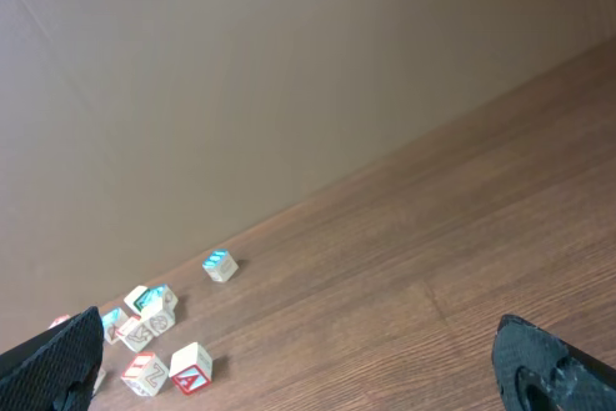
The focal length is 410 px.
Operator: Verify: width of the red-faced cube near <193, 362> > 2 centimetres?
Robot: Yes
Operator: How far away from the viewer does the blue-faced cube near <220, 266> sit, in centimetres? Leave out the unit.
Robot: 54.0
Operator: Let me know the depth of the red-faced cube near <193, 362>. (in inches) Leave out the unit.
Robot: 14.8
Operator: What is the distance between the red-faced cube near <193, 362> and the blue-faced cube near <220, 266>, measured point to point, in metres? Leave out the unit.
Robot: 0.172
